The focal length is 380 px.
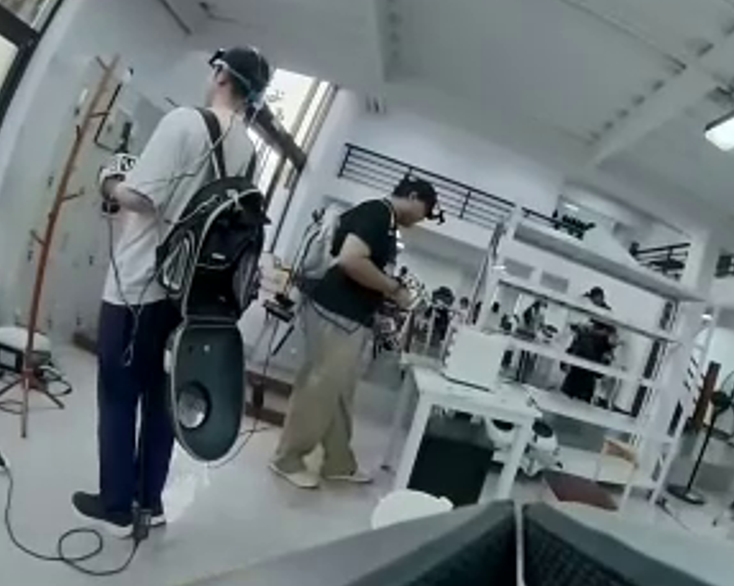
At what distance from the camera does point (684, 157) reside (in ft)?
7.631

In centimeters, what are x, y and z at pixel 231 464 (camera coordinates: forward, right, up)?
(209.1, -77.9, -90.4)

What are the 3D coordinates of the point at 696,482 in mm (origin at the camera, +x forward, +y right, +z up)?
(2815, 3396, -2126)

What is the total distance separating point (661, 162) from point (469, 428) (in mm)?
2806

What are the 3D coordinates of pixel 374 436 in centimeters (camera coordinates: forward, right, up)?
(291.3, 1.9, -109.0)

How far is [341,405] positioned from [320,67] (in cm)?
277.2

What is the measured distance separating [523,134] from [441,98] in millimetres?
781

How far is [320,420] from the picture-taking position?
6.702ft

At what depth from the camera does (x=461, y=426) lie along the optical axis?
203.9 centimetres

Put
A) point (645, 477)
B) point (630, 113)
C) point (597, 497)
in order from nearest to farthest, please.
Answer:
point (597, 497) → point (630, 113) → point (645, 477)

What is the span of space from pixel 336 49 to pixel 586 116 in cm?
218.9

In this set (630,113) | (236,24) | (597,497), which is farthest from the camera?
(236,24)

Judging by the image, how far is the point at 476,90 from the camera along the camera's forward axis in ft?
9.831

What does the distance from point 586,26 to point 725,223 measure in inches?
103.54

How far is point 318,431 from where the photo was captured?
2.060 m

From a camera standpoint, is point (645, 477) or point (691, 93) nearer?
point (691, 93)

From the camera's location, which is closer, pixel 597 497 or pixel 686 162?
pixel 597 497

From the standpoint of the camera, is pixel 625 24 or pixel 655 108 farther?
pixel 655 108

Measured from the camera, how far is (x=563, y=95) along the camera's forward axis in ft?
8.127

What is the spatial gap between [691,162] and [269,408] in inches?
153.21

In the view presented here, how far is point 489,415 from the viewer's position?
163.3 centimetres

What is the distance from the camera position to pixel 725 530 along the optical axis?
72.64 inches

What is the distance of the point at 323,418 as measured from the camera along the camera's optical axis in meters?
2.043
